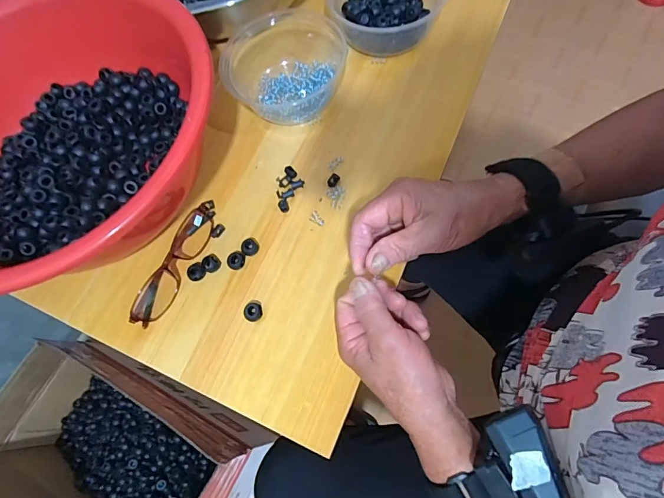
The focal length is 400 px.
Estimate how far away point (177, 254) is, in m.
0.407
